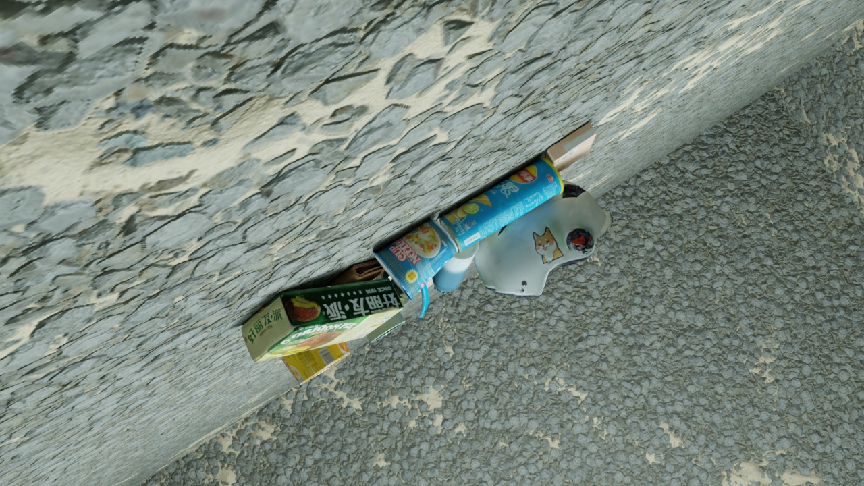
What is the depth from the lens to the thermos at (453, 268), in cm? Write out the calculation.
Edges: (478, 243), (438, 291)
Physical size parallel to the image plane ≈ 11.9 cm
Apparent size = sqrt((478 - 438)^2 + (291 - 243)^2) = 62 px
Focal length ≈ 620 px
Distance = focal length * physical size / apparent size = 620 * 11.9 / 62 = 119.0 cm
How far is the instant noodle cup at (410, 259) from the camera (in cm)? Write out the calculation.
Edges: (391, 278), (445, 232)
Physical size parallel to the image plane ≈ 11.4 cm
Apparent size = sqrt((445 - 391)^2 + (278 - 232)^2) = 71 px
Distance = focal length * physical size / apparent size = 620 * 11.4 / 71 = 99.5 cm
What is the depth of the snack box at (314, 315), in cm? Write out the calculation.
Edges: (241, 333), (403, 294)
Physical size parallel to the image plane ≈ 25.9 cm
Apparent size = sqrt((403 - 241)^2 + (333 - 294)^2) = 167 px
Distance = focal length * physical size / apparent size = 620 * 25.9 / 167 = 96.2 cm
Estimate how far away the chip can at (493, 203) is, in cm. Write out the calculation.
Edges: (449, 235), (558, 171)
Physical size parallel to the image plane ≈ 21.2 cm
Apparent size = sqrt((558 - 449)^2 + (235 - 171)^2) = 126 px
Distance = focal length * physical size / apparent size = 620 * 21.2 / 126 = 104.3 cm
